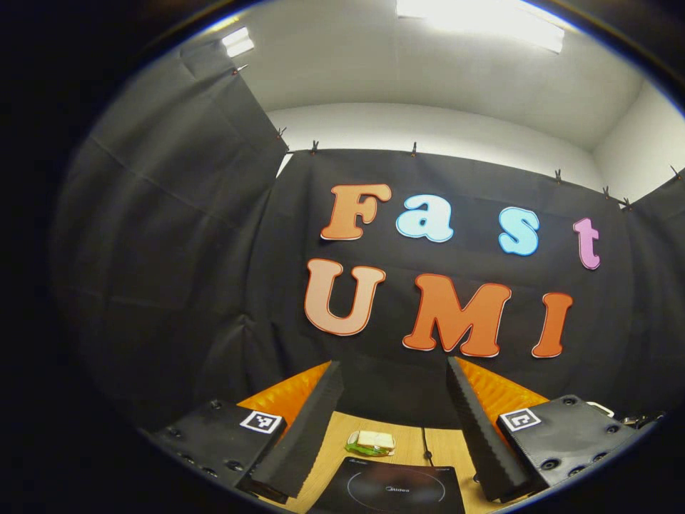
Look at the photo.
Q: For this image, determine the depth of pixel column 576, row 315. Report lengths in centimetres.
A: ~52.7 centimetres
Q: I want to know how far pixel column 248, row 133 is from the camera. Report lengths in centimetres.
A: ~84.1 centimetres
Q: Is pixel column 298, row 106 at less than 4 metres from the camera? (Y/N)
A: Y
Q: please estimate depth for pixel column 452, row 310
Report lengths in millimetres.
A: ~704 millimetres
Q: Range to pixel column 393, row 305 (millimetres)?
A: ~777 millimetres
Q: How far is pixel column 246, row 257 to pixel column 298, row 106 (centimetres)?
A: ~271.0 centimetres
